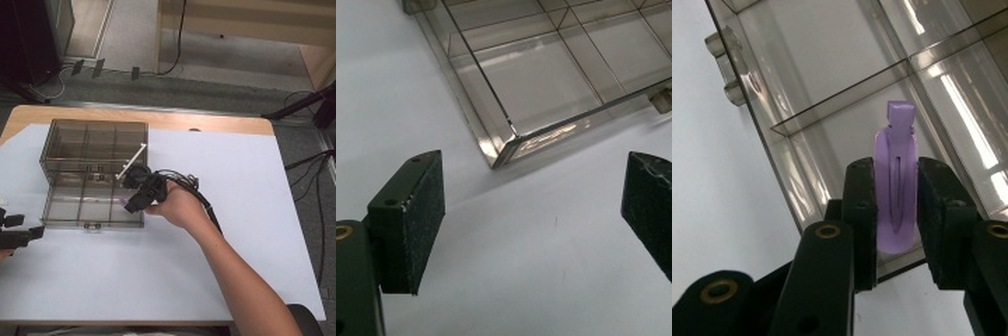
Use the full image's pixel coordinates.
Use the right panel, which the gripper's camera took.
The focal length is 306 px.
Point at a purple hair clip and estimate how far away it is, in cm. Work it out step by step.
Pixel: (895, 183)
Opposite edges: (895, 101), (895, 254)
Apparent size = 254 − 101 = 153 px
True size ≈ 4.7 cm
Distance = focal length × true size / apparent size = 306 × 4.7 / 153 = 9.4 cm
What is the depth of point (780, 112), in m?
0.143
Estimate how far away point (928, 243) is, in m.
0.084
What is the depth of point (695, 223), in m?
0.144
